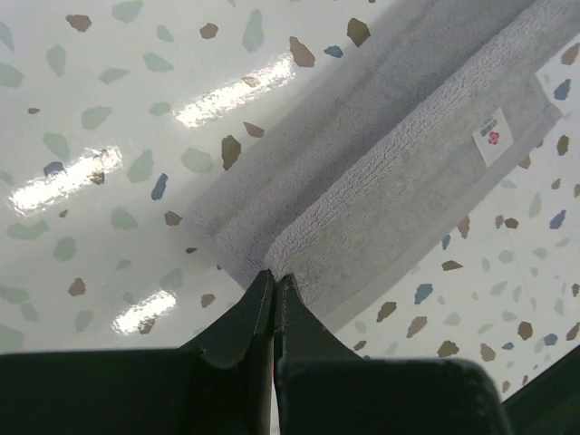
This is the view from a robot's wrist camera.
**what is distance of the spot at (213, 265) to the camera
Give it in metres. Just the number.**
0.221

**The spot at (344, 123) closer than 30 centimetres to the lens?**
yes

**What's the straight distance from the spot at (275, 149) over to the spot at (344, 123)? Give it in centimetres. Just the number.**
4.6

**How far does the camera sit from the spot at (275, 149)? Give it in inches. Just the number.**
8.5

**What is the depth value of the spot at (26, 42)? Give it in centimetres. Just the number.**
17.8

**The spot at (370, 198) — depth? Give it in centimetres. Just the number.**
18.0

